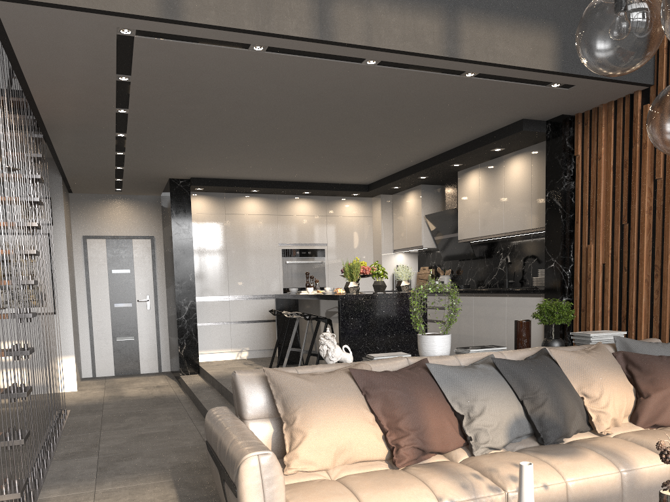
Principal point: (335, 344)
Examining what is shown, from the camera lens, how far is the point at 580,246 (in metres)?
5.00

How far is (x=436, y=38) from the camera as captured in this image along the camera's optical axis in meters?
3.56

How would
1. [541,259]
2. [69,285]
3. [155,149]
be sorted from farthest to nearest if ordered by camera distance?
[69,285], [541,259], [155,149]

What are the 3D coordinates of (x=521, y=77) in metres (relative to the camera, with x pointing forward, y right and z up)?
(4.00, 1.30, 1.86)

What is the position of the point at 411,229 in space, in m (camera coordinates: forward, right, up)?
(7.91, 1.05, 1.59)

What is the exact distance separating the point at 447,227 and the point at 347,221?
1.79 meters

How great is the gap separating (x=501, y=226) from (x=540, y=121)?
124cm

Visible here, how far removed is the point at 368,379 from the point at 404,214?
5655 mm

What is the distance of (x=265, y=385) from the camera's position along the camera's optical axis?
113 inches

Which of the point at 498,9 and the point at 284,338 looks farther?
the point at 284,338

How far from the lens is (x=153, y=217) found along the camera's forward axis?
8.53m

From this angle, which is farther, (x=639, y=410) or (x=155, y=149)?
(x=155, y=149)

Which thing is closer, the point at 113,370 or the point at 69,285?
the point at 69,285

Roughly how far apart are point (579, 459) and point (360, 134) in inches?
150

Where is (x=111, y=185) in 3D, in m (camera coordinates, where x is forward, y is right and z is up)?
(7.60, -2.96, 2.11)

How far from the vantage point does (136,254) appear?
8.46 m

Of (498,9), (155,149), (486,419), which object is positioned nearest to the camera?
(486,419)

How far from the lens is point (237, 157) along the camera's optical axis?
6.18 metres

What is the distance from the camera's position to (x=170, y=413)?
577 centimetres

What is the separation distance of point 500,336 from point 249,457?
14.3 feet

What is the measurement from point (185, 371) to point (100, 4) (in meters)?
5.12

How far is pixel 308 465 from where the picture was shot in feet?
8.57

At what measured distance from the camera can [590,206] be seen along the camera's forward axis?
4846mm
